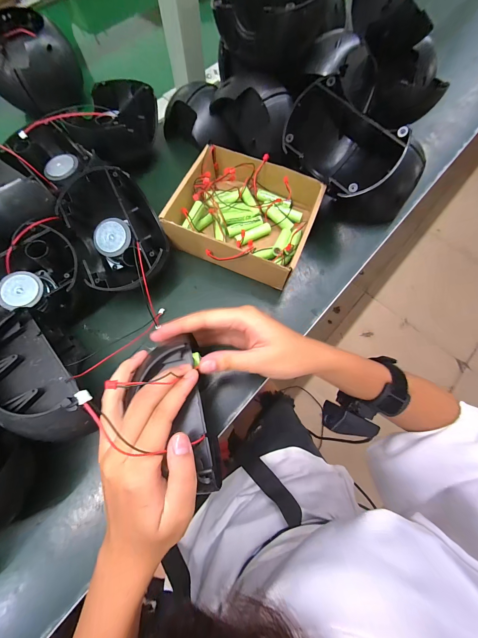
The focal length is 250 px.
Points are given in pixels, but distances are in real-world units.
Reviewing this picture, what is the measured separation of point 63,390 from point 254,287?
22.4 cm

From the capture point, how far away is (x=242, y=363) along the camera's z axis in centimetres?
21.8

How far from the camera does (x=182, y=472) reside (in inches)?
6.59

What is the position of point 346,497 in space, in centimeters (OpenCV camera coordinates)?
(16.8, 28.0, 39.7)

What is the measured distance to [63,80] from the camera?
0.386m

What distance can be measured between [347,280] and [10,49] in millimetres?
580

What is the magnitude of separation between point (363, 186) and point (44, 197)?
348mm

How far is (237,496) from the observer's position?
16.76 inches

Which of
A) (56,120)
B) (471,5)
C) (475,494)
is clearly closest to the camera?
(475,494)

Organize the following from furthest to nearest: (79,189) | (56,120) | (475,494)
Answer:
1. (56,120)
2. (79,189)
3. (475,494)

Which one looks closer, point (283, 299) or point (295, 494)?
point (283, 299)

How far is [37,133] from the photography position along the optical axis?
32.8 cm

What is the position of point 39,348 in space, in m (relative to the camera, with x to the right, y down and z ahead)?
(-0.178, 0.026, 0.225)

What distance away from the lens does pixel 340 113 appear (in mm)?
298

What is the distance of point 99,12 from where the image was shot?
60.8 cm

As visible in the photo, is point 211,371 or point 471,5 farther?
point 471,5

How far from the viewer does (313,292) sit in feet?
1.059

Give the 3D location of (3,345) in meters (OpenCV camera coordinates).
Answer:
(-0.201, 0.023, 0.217)

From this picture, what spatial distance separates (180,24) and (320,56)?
0.206 metres

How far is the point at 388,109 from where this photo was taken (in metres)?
0.385

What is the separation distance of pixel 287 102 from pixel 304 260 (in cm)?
19.4

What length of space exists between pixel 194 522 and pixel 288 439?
0.702ft

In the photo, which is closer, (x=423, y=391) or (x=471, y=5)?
(x=423, y=391)
